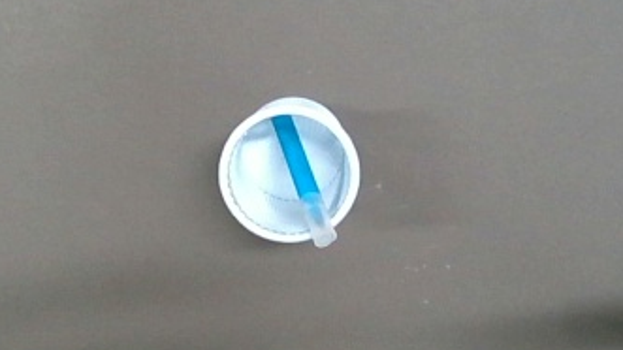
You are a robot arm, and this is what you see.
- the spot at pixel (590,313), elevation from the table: 0.0 centimeters.
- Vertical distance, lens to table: 56.0 centimeters.
